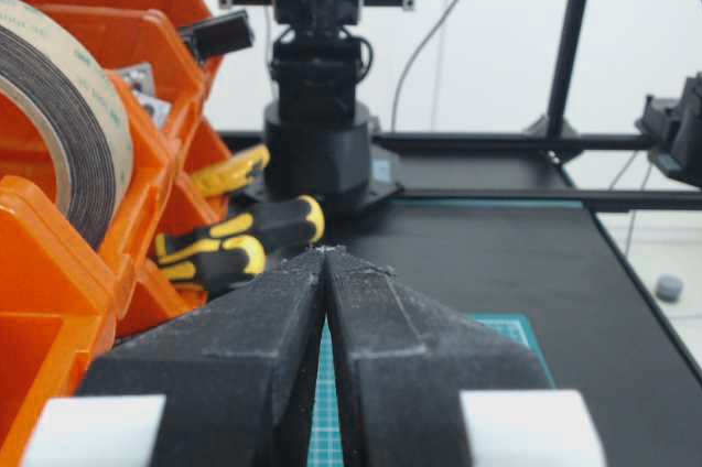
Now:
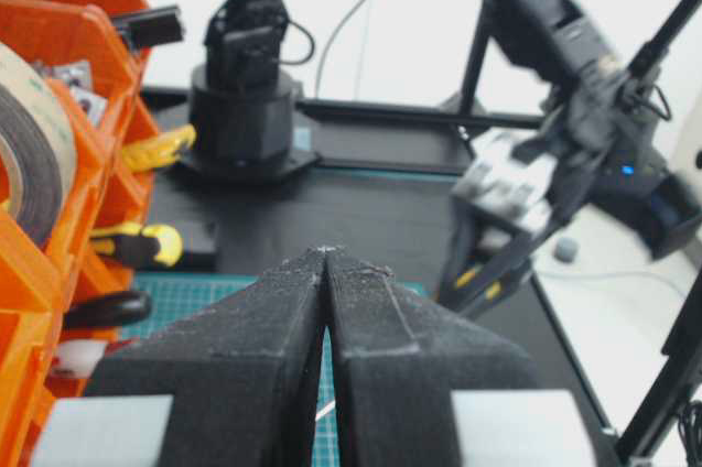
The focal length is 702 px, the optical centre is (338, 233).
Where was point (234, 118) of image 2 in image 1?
[309, 148]
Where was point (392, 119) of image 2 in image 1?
[475, 148]
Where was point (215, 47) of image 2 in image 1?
[286, 74]
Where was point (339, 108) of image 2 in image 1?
[418, 140]
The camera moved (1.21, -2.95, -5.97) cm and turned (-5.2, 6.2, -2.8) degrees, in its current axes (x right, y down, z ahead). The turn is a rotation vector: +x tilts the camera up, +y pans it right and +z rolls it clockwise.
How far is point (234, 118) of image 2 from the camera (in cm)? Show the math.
Match in image 1: (309, 148)
Lens distortion: small
Corrected for the turn = (309, 148) rotated by (5.2, -6.2, 2.8) degrees = (237, 78)
Shift in y = 78 - 118 = -40 px
Pixels from centre = 78 - 233 = -155 px
Depth = (focal length · move down - pixels from centre · move ahead) / shift = (702 · (-2.95) - (-155) · (-5.97)) / (-40) = (-2070.9 - 925.35) / (-40) = -2996.25 / (-40) = 74.9 cm
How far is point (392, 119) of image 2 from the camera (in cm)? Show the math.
Match in image 1: (475, 148)
Lens distortion: small
Corrected for the turn = (475, 148) rotated by (5.2, -6.2, 2.8) degrees = (404, 89)
Shift in y = 89 - 119 = -30 px
Pixels from centre = 89 - 233 = -144 px
Depth = (focal length · move down - pixels from centre · move ahead) / shift = (702 · (-2.95) - (-144) · (-5.97)) / (-30) = (-2070.9 - 859.68) / (-30) = -2930.58 / (-30) = 97.7 cm
